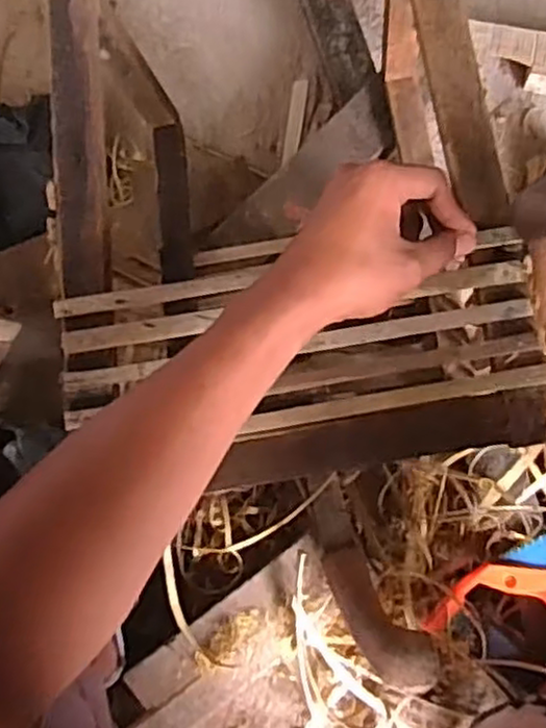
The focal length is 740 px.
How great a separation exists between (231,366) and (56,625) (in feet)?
0.47

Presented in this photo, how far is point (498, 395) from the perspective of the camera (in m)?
0.44

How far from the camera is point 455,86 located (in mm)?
466

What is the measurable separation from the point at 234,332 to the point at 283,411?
0.08 metres

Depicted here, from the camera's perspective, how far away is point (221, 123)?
33.89 inches

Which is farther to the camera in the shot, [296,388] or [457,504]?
[457,504]

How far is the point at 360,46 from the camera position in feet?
2.64

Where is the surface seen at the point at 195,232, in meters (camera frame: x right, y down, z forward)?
(-0.081, -0.139, 0.771)

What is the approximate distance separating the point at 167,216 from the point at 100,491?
0.44m

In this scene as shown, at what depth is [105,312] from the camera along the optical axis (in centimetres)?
47.8

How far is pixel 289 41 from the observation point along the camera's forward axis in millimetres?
865

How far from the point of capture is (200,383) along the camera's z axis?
1.232ft

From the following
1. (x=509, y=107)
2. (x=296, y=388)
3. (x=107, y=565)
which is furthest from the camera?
(x=509, y=107)

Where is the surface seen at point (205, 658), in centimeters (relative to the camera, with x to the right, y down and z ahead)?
(-6.1, 27.1, 70.5)

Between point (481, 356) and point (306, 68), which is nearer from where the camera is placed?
point (481, 356)

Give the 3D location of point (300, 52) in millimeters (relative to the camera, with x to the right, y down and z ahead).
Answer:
(34, -374, 863)

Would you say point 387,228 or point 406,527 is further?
point 406,527

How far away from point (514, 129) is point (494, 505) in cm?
43.5

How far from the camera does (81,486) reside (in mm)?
351

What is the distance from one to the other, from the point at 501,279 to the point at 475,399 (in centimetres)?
7.6

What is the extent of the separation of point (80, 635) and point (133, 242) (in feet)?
1.64

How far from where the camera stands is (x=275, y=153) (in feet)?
2.82

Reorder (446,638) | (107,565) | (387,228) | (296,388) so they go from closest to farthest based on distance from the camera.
1. (107,565)
2. (387,228)
3. (296,388)
4. (446,638)
